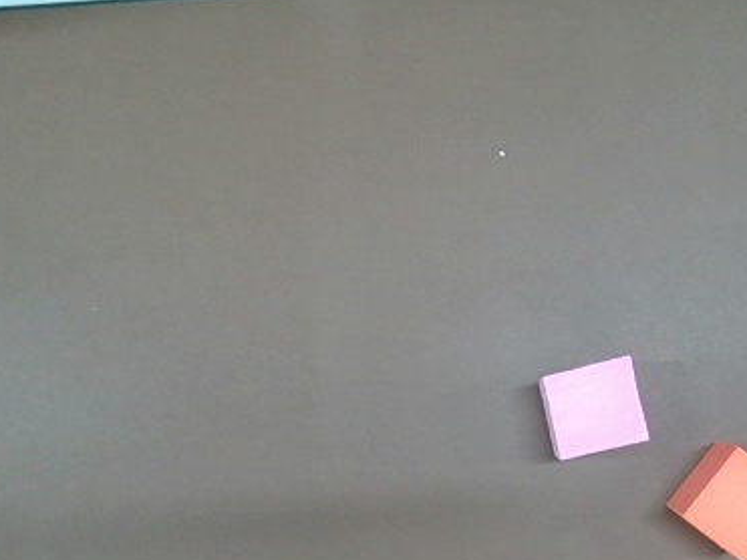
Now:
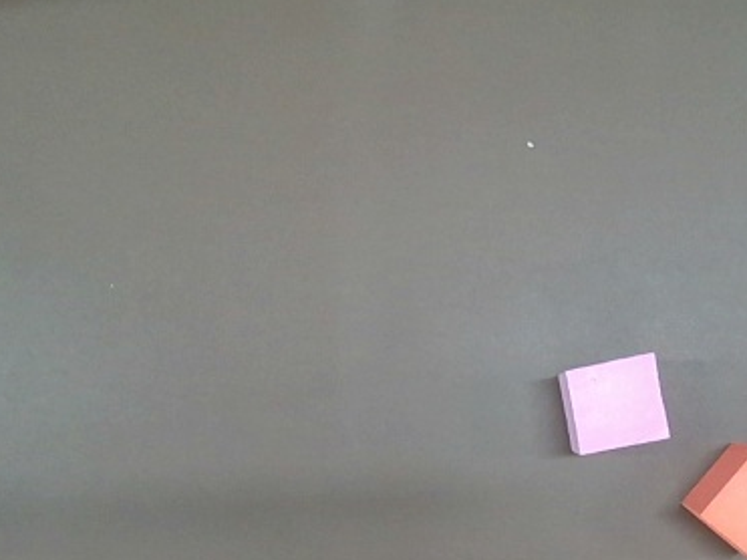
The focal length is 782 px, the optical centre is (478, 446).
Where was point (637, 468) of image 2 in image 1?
[621, 471]
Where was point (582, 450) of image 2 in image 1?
[563, 455]
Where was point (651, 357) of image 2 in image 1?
[627, 360]
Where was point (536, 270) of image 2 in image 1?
[513, 278]
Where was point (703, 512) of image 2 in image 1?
[687, 513]
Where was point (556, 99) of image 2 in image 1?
[526, 107]
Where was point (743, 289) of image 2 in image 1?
[721, 288]
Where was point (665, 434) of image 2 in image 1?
[644, 436]
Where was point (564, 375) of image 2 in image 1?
[543, 381]
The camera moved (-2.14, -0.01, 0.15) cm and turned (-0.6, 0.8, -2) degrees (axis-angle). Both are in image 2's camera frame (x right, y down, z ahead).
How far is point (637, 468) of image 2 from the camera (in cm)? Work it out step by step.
In image 1: (621, 471)
Lens distortion: small
With the camera's turn undone = (621, 471) rotated by (0.6, -0.8, 2) degrees = (609, 468)
Disparity in x = 609 - 637 = -28 px
Pixels from centre = 609 - 478 = 131 px
Depth = (focal length * move right - pixels from centre * move ahead) / disparity = (782 * (-2.14) - 131 * 0.15) / (-28) = (-1673.48 - 19.65) / (-28) = -1693.13 / (-28) = 60.5 cm
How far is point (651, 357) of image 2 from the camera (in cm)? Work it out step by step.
In image 1: (627, 360)
Lens distortion: small
With the camera's turn undone = (627, 360) rotated by (0.6, -0.8, 2) degrees = (619, 357)
Disparity in x = 619 - 651 = -32 px
Pixels from centre = 619 - 478 = 141 px
Depth = (focal length * move right - pixels from centre * move ahead) / disparity = (782 * (-2.14) - 141 * 0.15) / (-32) = (-1673.48 - 21.15) / (-32) = -1694.63 / (-32) = 53.0 cm
